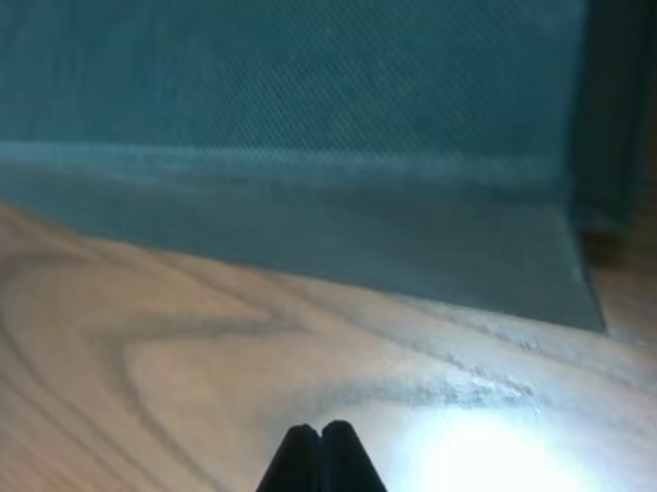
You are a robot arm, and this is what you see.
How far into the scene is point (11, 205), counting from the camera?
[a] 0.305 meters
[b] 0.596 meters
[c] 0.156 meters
[a]

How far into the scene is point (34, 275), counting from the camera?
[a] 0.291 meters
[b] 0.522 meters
[a]

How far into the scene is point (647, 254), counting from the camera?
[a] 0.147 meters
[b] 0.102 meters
[a]

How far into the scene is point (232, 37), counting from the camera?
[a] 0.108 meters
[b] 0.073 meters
[a]

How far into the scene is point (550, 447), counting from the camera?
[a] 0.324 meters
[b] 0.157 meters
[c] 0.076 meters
[b]

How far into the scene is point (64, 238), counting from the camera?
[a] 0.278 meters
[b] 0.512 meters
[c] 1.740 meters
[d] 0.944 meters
[a]

